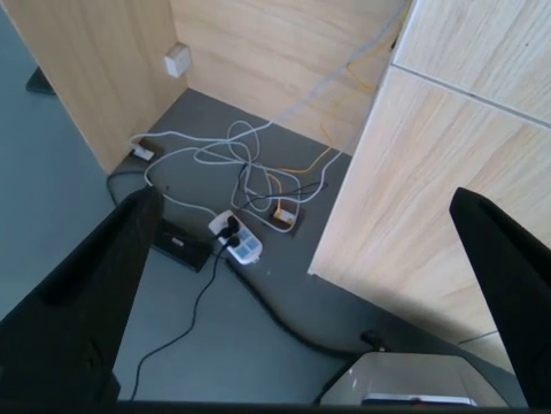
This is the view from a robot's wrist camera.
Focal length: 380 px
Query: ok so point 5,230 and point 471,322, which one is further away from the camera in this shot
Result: Point 5,230.
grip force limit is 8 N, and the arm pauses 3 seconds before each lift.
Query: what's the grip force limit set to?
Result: the grip force limit is 8 N.
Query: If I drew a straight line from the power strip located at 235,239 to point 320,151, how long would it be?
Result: 40.2 cm.
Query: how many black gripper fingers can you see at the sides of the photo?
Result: there are two black gripper fingers.
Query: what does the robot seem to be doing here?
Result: probably sorting out cables on the floor
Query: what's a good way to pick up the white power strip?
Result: grip its plastic body, don't yank the cords
